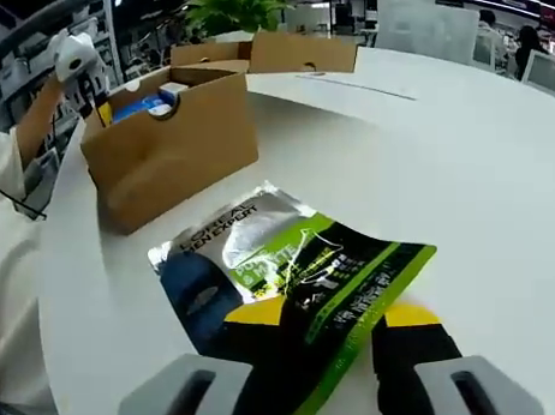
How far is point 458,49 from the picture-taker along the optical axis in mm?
660

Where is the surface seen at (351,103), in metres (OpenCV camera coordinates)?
(0.109, -0.159, 0.351)

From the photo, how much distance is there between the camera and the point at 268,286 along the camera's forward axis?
0.127 metres

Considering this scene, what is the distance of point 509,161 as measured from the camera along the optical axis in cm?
19.2

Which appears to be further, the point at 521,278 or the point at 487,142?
the point at 487,142

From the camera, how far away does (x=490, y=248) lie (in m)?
0.129

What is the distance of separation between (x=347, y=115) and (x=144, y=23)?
235.58 inches

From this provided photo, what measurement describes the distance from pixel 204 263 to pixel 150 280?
57 millimetres

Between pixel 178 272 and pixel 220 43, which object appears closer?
pixel 178 272

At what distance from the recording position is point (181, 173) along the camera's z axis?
0.208 meters

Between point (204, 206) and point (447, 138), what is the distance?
276 mm

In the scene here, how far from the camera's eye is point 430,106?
12.73 inches

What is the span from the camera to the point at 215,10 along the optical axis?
0.635m

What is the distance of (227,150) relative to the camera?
0.227m

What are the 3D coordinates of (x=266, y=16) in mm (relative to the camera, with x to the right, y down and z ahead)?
(-70, -636, 675)

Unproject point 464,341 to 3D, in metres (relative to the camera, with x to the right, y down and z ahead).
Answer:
(0.094, 0.075, 0.093)

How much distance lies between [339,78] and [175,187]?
0.429 meters

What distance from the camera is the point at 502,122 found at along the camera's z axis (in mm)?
264

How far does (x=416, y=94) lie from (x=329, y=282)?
0.414m

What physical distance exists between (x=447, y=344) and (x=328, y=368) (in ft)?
0.146

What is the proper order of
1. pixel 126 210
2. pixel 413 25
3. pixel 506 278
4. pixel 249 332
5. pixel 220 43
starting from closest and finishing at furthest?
1. pixel 249 332
2. pixel 506 278
3. pixel 126 210
4. pixel 220 43
5. pixel 413 25

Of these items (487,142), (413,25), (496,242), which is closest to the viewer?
(496,242)

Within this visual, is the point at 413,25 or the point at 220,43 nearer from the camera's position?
the point at 220,43
